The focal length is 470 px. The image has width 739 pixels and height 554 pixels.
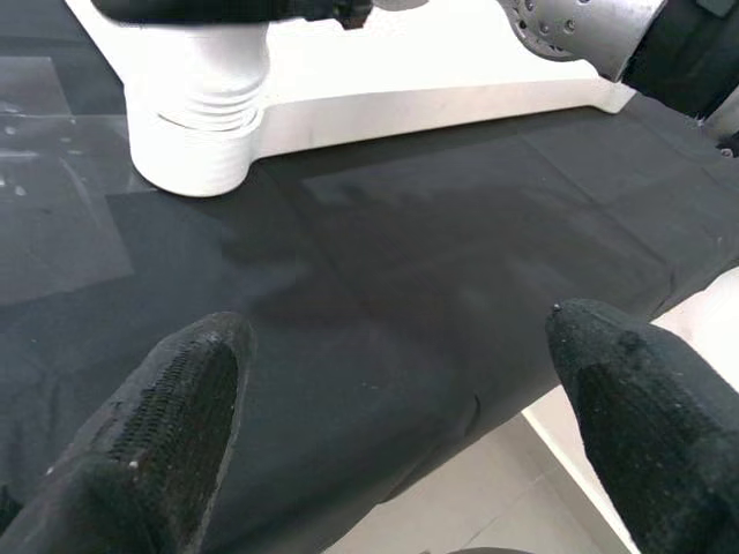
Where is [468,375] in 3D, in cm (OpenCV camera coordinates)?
(4.9, 4.8, 24.1)

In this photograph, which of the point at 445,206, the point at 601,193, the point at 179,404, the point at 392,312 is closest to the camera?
the point at 179,404

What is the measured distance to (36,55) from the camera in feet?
0.833

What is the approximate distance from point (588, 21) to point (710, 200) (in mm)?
384

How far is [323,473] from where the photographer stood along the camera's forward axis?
0.621 feet

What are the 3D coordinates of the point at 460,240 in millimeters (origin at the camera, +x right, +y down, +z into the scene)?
(56, -26, 300)

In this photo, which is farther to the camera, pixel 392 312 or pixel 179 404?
pixel 392 312

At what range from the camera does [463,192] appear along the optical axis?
332 mm

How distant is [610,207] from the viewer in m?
0.394

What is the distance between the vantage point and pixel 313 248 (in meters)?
0.250

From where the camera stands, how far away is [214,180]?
0.233m

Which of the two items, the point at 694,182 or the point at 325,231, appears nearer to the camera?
the point at 325,231

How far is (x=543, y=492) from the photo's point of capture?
103.9cm

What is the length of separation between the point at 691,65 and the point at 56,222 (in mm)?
268

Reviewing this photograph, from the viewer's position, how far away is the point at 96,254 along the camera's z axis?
0.658 ft

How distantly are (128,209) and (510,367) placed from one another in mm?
208

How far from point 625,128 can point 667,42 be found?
0.375m

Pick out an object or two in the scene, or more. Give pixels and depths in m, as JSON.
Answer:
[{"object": "ribbed white plastic corner socket", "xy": [195, 128], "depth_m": 0.206}]
